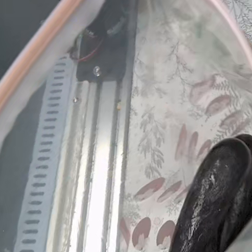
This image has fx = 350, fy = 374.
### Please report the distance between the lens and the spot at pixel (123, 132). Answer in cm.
Close to 47.9 cm.

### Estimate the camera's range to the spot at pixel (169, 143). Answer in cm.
About 44.7 cm from the camera.

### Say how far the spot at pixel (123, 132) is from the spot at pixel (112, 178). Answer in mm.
Straight line: 59 mm.

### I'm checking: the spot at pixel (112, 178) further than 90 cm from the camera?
Nope

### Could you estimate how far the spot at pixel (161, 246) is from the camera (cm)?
Maybe 40.3 cm.

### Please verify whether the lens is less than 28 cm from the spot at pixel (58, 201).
Nope

